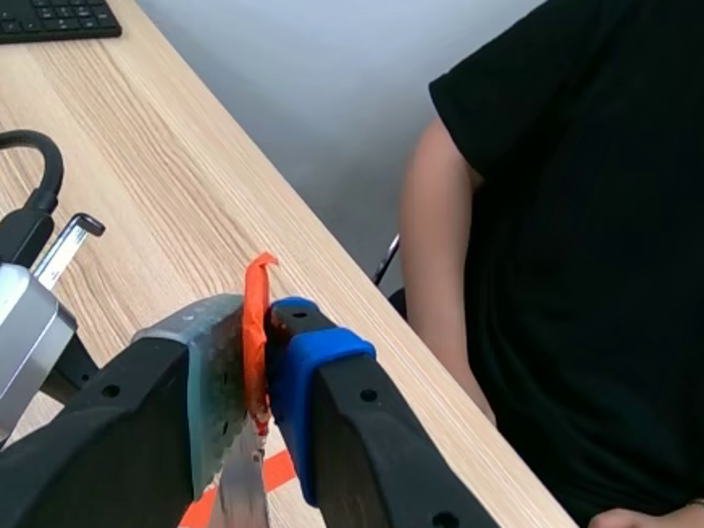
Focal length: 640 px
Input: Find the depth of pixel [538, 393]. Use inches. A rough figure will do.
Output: 25
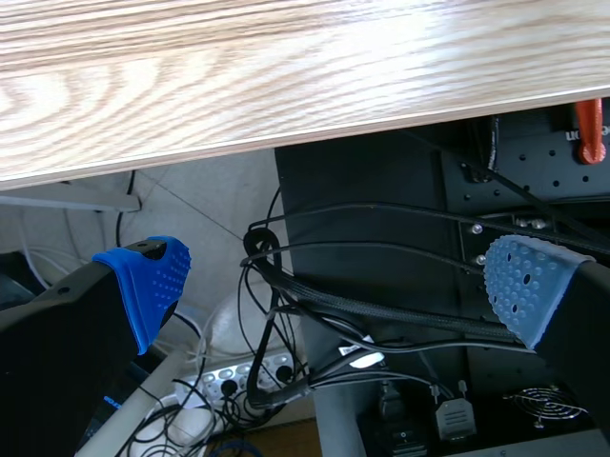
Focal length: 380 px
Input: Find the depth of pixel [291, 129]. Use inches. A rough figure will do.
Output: 5
